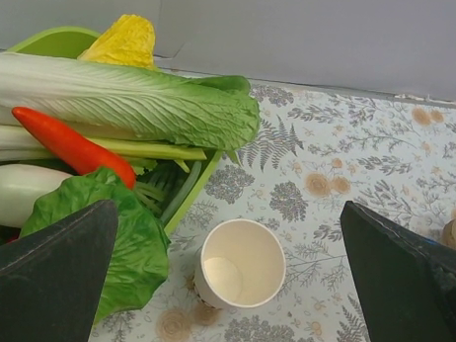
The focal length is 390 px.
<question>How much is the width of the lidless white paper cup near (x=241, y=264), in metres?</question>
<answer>around 0.092 metres</answer>
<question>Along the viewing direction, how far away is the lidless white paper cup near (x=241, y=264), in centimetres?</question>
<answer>around 47.1 centimetres</answer>
